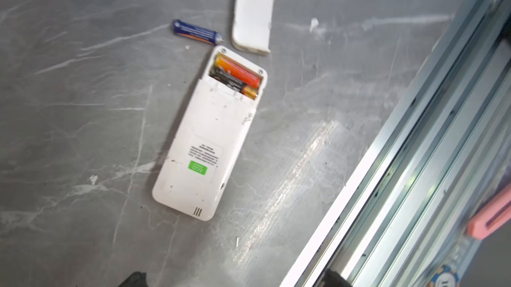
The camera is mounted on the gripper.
### For reaching the bluish battery at pixel (197,32), does the black-and-gold battery at pixel (233,85) go up or down in the picture?
Up.

### Lateral avoidance of the bluish battery at pixel (197,32): which direction should the gripper move?
Right.

